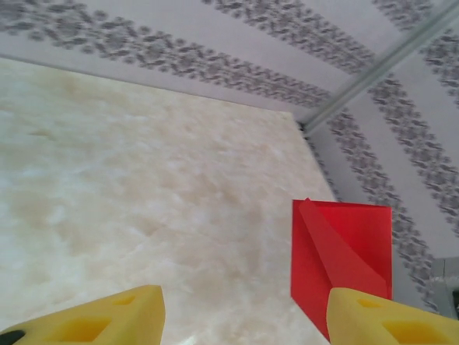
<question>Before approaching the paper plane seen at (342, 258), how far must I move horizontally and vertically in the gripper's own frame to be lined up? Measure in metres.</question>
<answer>Aligning the claw with the paper plane seen at (342, 258) in gripper coordinates takes 0.077 metres right and 0.085 metres down.</answer>
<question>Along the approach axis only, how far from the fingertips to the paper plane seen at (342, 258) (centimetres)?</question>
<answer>In the pointing direction, the distance still to close between the jaws and the paper plane seen at (342, 258) is 12.7 centimetres.</answer>
